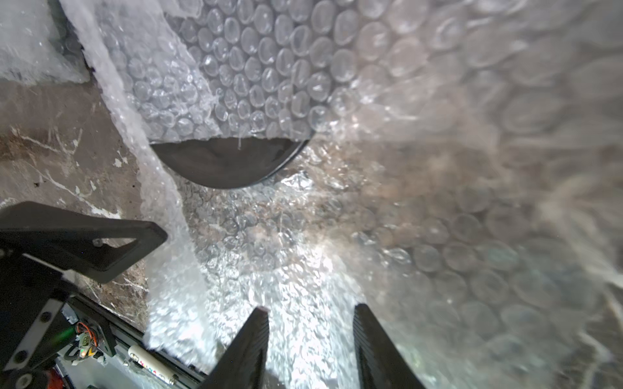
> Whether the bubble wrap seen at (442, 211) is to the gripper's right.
Yep
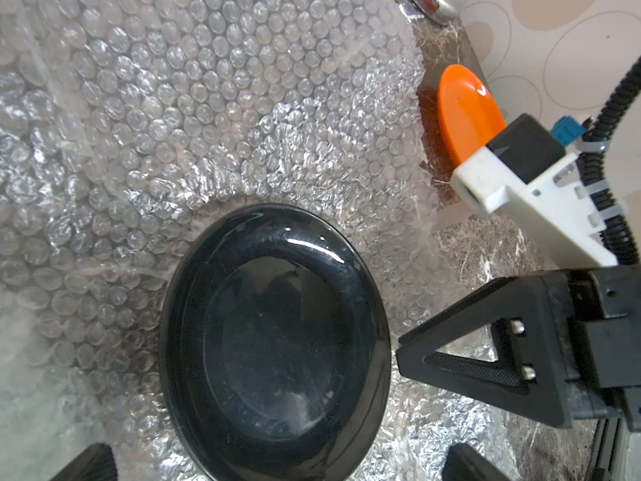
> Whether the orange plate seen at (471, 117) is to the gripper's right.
Yep
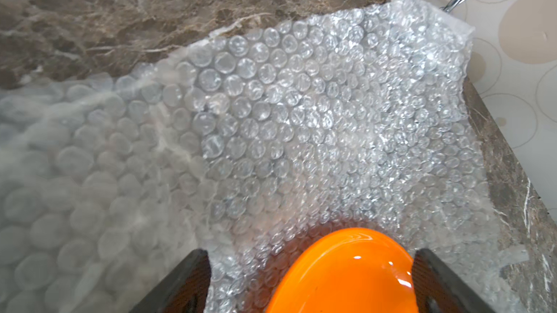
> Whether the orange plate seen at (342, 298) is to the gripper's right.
Yep
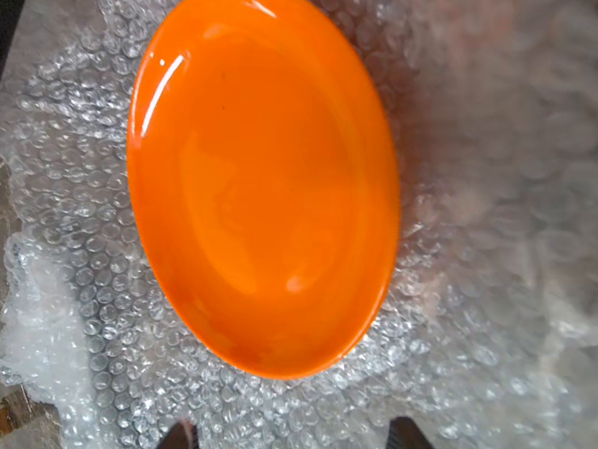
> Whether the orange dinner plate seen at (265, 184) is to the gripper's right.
Nope
